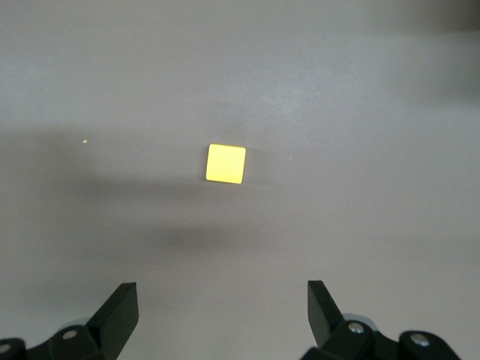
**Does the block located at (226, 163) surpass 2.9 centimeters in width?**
Yes

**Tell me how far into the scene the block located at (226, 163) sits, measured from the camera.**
The estimated depth of the block located at (226, 163) from the camera is 39.6 centimeters.

